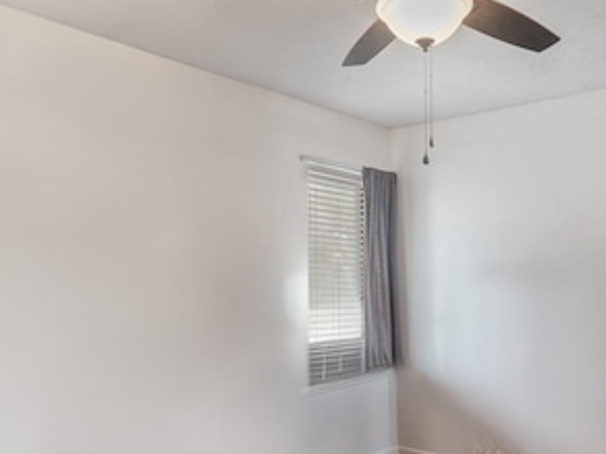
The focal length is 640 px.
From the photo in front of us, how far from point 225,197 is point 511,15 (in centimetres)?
212

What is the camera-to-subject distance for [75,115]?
337cm

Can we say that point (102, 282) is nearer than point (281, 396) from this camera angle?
Yes

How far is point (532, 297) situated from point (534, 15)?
2.02 m

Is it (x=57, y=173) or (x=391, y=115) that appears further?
(x=391, y=115)

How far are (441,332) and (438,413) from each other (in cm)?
63

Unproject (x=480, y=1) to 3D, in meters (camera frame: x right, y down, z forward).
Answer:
(0.64, -0.80, 2.30)

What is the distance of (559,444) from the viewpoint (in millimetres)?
4053

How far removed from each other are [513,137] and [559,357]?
1569 millimetres

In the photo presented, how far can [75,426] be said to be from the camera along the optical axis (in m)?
3.20

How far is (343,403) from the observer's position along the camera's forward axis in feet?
15.0

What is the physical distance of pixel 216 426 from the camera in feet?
12.4

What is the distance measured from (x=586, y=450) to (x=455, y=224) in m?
1.84

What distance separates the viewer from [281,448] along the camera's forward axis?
13.5 feet

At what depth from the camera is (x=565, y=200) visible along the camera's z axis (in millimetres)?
4177

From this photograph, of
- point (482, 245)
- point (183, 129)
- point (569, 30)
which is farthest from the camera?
point (482, 245)

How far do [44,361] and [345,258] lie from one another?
7.40 feet

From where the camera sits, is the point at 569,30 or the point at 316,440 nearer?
the point at 569,30

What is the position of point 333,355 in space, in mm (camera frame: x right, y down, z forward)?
(224, 926, 4537)

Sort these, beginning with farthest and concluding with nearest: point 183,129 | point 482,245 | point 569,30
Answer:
point 482,245 > point 183,129 > point 569,30

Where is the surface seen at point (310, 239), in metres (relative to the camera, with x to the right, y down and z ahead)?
(0.06, 0.09, 4.47)

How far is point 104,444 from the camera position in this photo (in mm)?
3292

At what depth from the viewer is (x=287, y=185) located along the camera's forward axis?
4.35 metres
